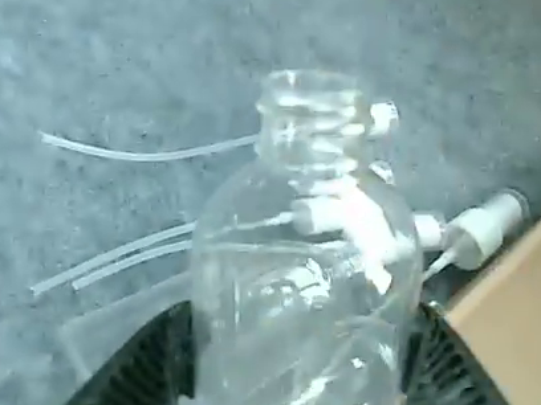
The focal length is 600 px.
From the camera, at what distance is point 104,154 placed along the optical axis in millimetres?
246

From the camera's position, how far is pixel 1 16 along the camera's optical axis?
0.26m

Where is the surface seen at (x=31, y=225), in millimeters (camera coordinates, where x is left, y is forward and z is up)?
(88, 228, -9)

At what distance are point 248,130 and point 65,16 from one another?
9.4 cm

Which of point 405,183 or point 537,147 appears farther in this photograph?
point 537,147

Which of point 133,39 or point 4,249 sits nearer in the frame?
point 4,249

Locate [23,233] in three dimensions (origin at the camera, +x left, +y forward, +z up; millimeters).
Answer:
(90, 226, -11)

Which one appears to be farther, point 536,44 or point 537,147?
point 536,44

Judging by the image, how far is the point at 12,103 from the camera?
9.74 inches

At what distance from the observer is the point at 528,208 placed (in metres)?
0.28

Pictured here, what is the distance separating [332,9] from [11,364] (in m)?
0.22

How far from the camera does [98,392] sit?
9.6cm

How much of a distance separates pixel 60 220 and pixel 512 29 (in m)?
0.26

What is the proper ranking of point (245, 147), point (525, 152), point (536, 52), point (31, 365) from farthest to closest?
point (536, 52)
point (525, 152)
point (245, 147)
point (31, 365)

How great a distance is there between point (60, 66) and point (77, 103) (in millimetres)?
19

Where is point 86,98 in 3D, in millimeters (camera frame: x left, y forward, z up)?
(76, 255, 43)

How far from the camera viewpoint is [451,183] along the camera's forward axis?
27.5 centimetres

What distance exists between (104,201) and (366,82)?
0.14m

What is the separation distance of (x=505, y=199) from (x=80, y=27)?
203 millimetres

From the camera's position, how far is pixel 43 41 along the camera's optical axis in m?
0.26

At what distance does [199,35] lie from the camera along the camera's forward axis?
0.28m

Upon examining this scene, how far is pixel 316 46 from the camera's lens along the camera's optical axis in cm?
29.3

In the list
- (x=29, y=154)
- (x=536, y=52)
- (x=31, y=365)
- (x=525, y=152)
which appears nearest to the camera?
(x=31, y=365)
